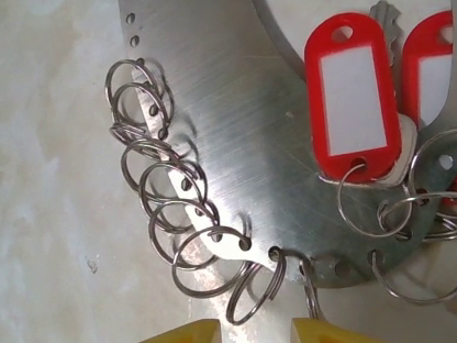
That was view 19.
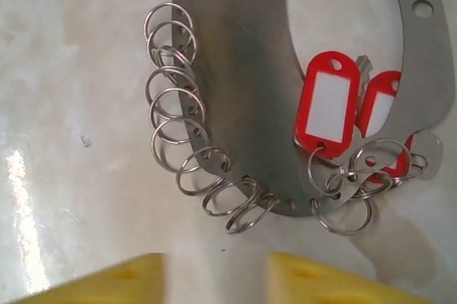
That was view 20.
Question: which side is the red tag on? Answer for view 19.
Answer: right

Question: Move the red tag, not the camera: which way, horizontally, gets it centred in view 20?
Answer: left

